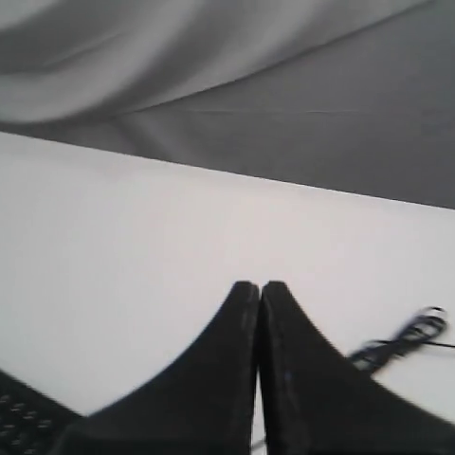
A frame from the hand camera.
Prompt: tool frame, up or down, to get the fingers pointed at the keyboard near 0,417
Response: down

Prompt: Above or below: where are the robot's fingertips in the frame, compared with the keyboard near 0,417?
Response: above

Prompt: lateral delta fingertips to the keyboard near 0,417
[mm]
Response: 234 millimetres to the left

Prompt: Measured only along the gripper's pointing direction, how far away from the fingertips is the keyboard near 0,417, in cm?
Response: about 24 centimetres

